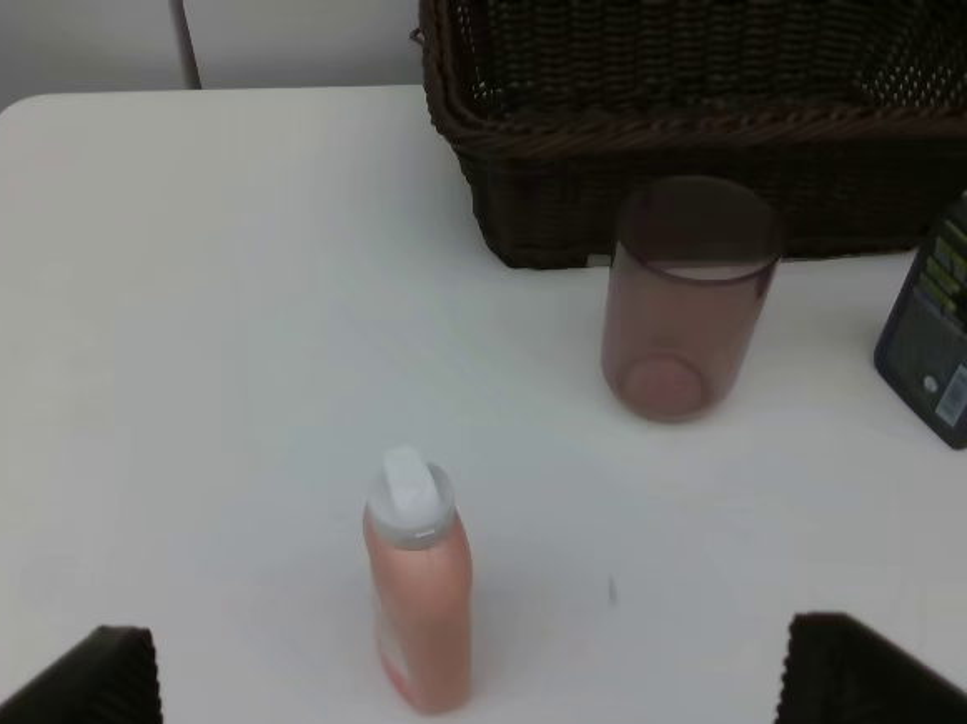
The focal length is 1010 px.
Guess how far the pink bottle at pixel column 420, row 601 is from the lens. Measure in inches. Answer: Approx. 12.6 inches
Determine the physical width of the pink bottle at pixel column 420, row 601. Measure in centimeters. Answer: Approx. 3.4 centimeters
